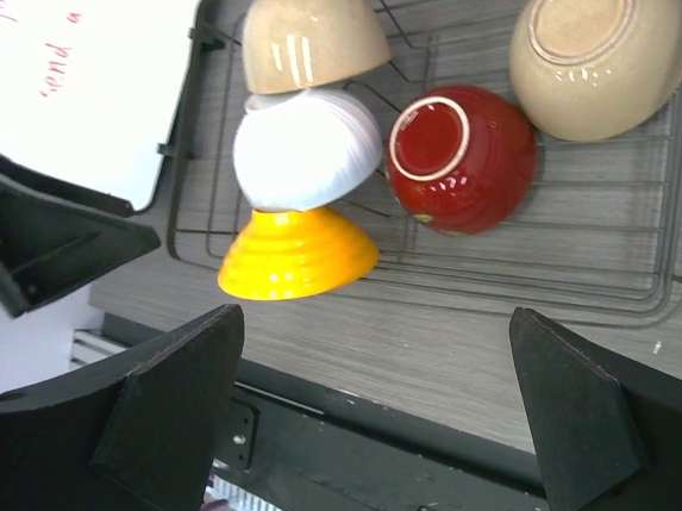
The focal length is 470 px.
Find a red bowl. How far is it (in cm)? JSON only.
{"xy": [461, 151], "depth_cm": 30.2}
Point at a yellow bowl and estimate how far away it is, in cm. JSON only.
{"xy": [289, 254], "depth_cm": 31.7}
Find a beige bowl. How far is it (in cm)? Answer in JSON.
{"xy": [599, 45], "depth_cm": 26.5}
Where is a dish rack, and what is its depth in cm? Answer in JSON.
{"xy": [596, 250], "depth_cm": 33.4}
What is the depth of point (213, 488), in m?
0.526
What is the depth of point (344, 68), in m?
0.316
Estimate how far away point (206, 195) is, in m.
0.571
